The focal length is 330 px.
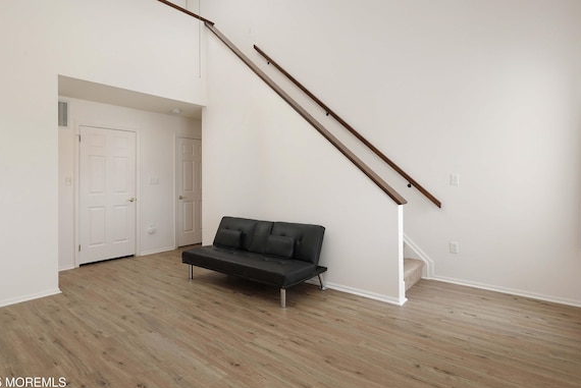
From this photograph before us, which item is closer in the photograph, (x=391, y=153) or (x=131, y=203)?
(x=391, y=153)

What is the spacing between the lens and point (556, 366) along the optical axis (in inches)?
85.7

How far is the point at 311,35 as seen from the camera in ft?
15.9

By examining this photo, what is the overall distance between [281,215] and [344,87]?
78.3 inches

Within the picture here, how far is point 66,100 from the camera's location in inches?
180

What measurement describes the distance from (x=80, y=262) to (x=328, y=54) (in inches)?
184

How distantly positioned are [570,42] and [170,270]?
5188 millimetres

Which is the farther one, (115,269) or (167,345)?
(115,269)

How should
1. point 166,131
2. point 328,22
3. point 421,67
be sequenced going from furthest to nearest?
point 166,131 > point 328,22 > point 421,67

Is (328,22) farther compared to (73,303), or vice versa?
(328,22)

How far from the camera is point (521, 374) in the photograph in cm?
209

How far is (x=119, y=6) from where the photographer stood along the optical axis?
13.6 feet

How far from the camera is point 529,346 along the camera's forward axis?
2.42 meters

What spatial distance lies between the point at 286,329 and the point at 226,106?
3321 mm

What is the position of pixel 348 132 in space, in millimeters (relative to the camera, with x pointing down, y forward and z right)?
(-847, 4532, 795)

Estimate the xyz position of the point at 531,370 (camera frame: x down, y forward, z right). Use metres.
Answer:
(1.12, 2.13, 1.53)

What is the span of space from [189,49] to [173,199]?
2.54 metres

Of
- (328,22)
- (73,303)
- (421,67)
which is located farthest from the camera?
(328,22)

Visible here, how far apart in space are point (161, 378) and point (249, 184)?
9.05 ft

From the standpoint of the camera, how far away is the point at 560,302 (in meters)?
3.25

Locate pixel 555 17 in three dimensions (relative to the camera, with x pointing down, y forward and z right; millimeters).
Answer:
(-1728, 3184, 2589)

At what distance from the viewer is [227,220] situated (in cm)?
445

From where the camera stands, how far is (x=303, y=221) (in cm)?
395
